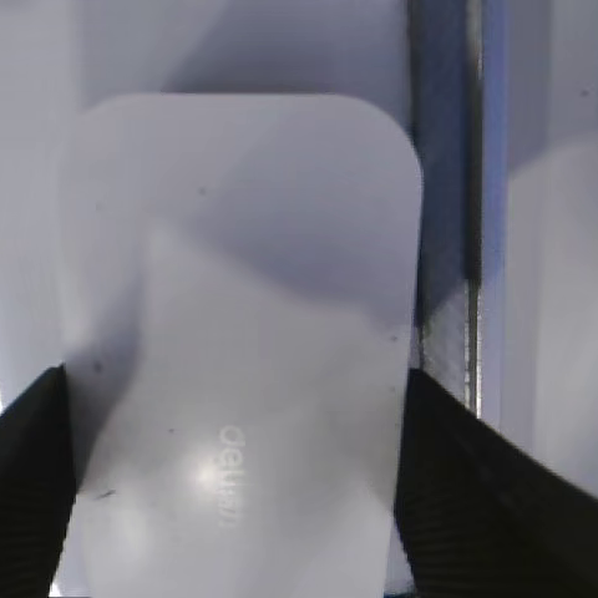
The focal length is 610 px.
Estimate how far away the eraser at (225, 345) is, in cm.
10.6
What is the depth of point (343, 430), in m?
0.109
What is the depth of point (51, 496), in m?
0.098
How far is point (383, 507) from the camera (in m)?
0.113
